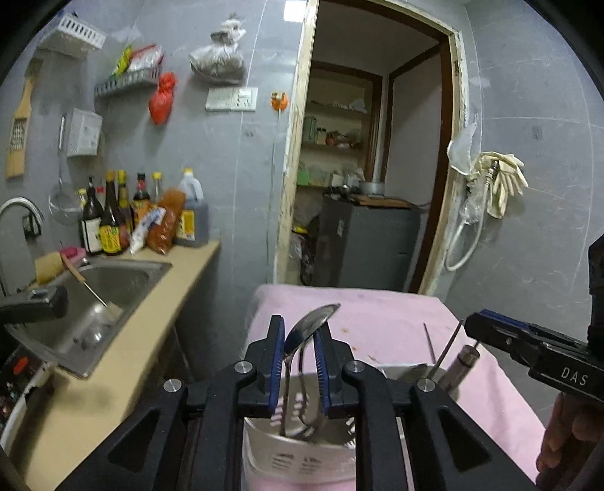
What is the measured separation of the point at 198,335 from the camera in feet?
3.017

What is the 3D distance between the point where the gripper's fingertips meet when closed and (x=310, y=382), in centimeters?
7.5

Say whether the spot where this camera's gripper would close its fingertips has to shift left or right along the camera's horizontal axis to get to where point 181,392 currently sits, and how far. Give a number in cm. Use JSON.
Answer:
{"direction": "left", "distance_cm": 3.9}

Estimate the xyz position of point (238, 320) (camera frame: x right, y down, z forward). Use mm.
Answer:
(-248, 234, 923)

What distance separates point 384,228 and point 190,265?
1.026m

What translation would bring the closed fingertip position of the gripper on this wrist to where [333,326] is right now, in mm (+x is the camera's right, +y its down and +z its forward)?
(66, 82, 290)

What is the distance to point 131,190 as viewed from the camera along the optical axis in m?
0.666

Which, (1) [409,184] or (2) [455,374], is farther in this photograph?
(1) [409,184]

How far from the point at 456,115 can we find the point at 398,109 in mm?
937

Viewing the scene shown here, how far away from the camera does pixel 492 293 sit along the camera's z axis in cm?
69.7

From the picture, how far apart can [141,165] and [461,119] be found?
1.310m

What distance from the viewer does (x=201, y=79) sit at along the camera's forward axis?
0.539 m

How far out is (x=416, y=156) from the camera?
129.6 cm

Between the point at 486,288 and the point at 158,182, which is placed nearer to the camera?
the point at 158,182

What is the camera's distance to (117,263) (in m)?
0.531

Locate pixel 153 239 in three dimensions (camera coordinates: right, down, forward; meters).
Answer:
(-0.449, -0.075, 0.618)

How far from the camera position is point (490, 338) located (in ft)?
0.367

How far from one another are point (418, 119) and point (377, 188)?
0.603 meters

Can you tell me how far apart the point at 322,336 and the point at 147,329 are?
367 millimetres

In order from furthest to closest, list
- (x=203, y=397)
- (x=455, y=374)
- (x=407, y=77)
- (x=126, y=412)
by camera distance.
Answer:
(x=407, y=77) > (x=126, y=412) > (x=455, y=374) > (x=203, y=397)

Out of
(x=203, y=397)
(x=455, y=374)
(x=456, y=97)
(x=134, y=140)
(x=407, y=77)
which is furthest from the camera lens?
(x=407, y=77)

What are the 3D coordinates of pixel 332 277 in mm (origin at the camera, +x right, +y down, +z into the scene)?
(210, 85, 1414)

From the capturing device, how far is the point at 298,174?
179.5 cm

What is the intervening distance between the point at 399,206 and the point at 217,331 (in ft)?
3.800

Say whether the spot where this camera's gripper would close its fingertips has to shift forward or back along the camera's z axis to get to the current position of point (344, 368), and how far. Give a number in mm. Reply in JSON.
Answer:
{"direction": "back", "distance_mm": 52}

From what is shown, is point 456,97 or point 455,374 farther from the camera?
point 456,97

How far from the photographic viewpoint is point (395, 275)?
1364 mm
